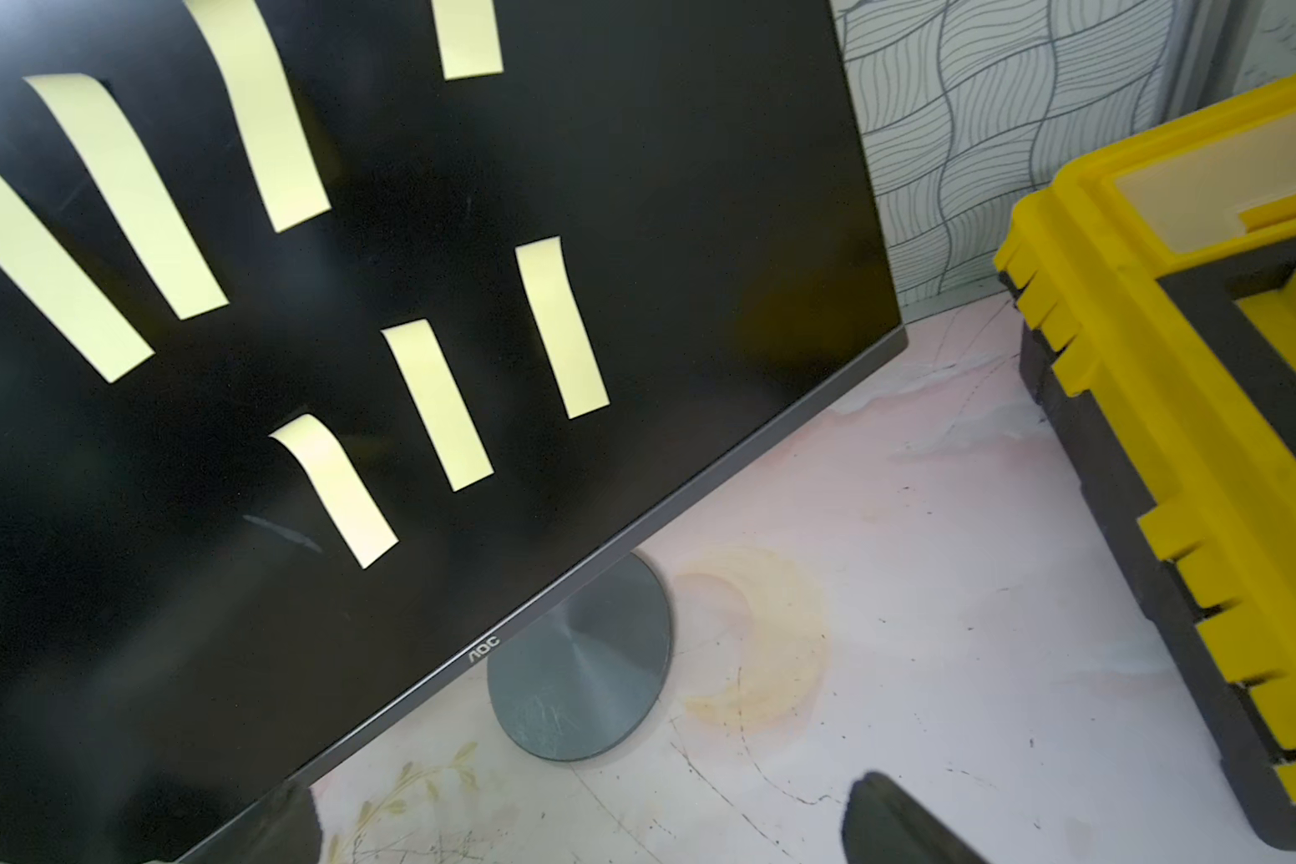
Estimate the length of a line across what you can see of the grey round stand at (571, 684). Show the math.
True size ≈ 18.7 cm
Endpoints: (505, 730), (670, 616)
Size in pixels = √((670 − 505)² + (730 − 616)²) = 201 px
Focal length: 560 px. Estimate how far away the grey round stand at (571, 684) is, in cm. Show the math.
Depth = focal length × true size / size in pixels = 560 × 18.7 / 201 = 52.1 cm
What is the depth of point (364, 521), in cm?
29.0
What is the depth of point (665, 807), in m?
0.44
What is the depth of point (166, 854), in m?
0.39
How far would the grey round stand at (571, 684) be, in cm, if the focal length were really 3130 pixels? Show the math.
Depth = focal length × true size / size in pixels = 3130 × 18.7 / 201 = 291.2 cm
